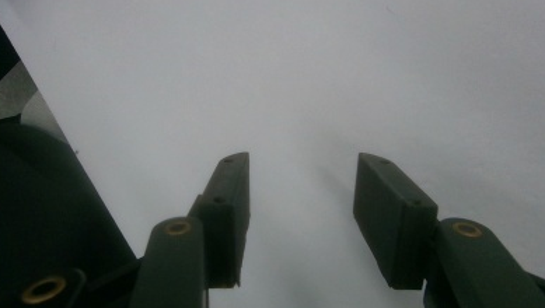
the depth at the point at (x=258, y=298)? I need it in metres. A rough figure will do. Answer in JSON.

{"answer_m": 0.14}

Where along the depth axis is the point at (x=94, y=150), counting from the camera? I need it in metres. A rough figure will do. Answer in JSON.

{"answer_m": 0.20}

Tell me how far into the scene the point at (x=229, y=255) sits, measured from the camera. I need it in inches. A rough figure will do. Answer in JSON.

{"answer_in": 3}

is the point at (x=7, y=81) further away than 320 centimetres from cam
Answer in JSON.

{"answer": false}

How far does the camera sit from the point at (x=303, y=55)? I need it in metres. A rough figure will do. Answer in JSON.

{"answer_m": 0.17}

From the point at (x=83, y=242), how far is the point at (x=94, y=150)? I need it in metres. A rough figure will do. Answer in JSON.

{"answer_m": 0.06}

